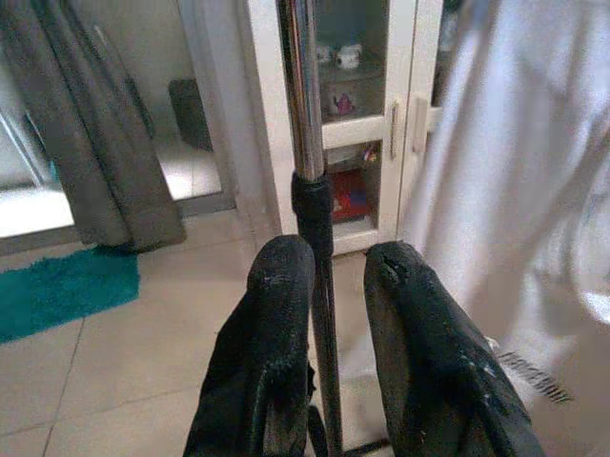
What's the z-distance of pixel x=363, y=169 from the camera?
114.8 cm.
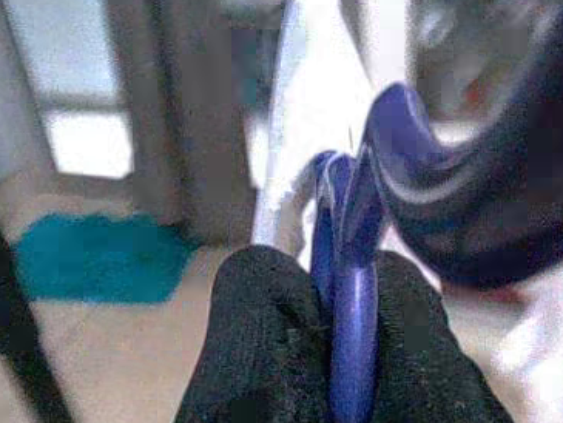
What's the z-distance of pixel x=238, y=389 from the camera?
6.2 cm.
